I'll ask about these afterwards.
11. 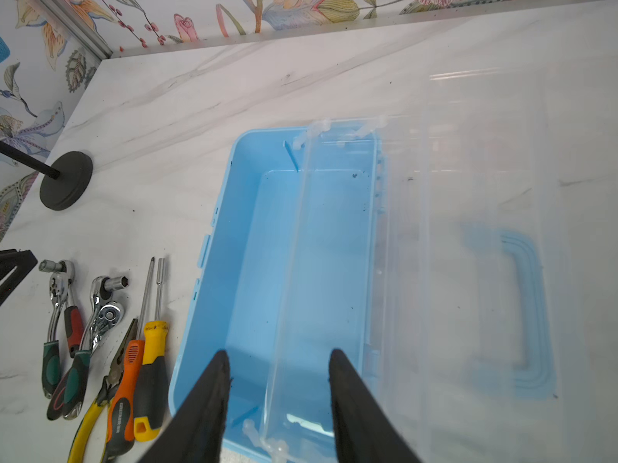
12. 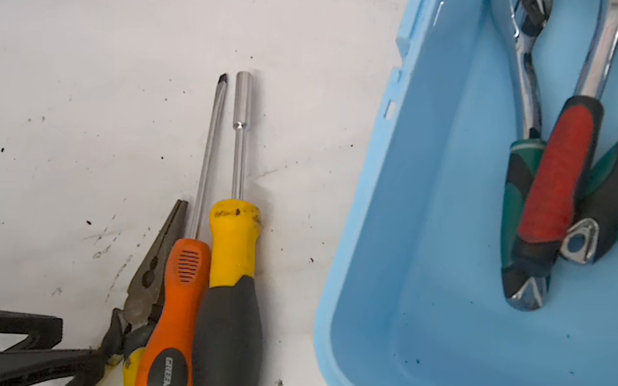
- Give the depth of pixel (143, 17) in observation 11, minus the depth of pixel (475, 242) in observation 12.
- 264 millimeters
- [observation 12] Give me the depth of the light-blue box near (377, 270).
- around 188 millimeters
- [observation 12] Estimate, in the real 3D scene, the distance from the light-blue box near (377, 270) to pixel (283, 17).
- around 176 millimeters
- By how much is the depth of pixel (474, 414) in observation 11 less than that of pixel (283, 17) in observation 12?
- 76 millimeters
